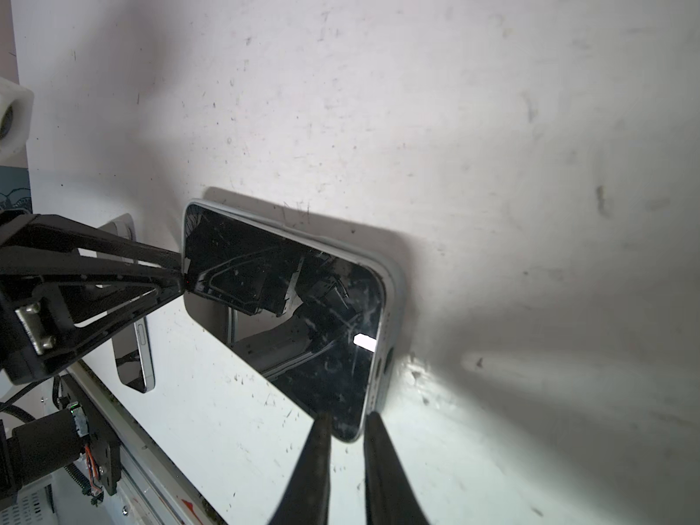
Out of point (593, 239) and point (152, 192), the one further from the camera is point (152, 192).
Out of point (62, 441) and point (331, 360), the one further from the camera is point (62, 441).
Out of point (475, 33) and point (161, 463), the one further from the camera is point (161, 463).
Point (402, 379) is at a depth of twelve centimetres.
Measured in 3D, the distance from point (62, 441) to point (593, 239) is fifty-four centimetres.
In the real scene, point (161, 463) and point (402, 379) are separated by twenty-nine centimetres, point to point.
